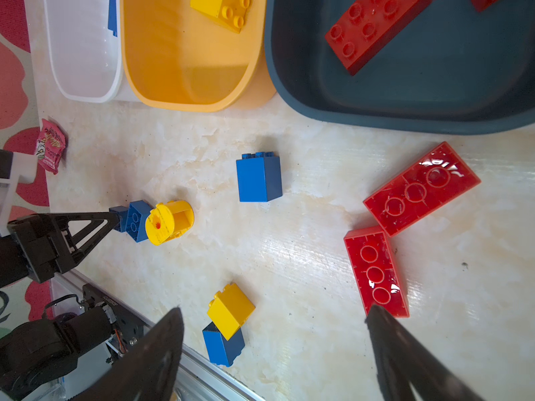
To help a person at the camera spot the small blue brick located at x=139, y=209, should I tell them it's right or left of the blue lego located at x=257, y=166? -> Left.
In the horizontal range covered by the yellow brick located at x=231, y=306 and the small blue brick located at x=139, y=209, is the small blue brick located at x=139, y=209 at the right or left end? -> Left.
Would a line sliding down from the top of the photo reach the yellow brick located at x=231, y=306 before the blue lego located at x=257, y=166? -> No.
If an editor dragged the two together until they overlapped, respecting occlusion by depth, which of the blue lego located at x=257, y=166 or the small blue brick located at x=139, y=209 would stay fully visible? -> The blue lego.
